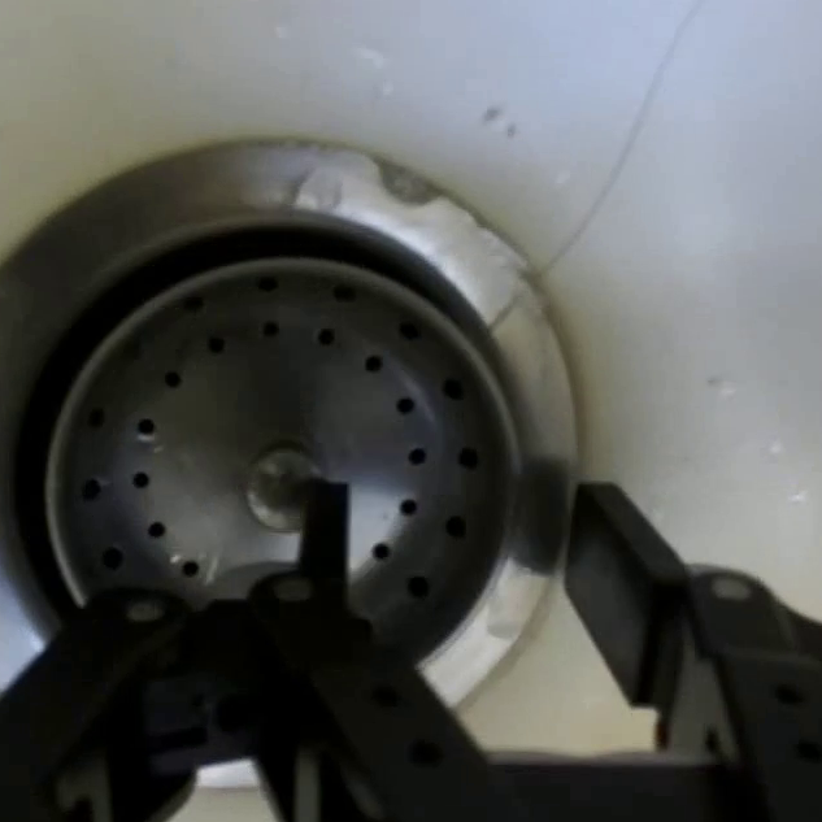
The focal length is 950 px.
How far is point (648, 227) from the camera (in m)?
0.157
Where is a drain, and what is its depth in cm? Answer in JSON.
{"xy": [247, 388], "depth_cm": 15.5}
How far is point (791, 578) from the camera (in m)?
0.181
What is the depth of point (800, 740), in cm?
9.0
